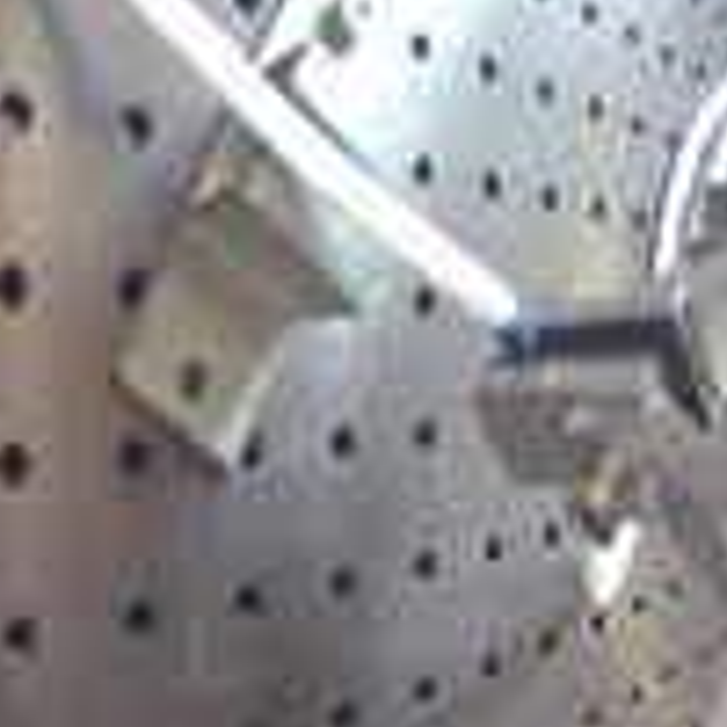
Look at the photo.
Measured in 3D, the distance from pixel (90, 258) to the bracket located at (236, 287) is 0.032 metres.
Measured in 3D, the distance from pixel (723, 643) to pixel (127, 18) is 0.295 metres.
Measured in 3D, the distance from pixel (185, 141) to pixel (396, 497) is 0.083 metres.
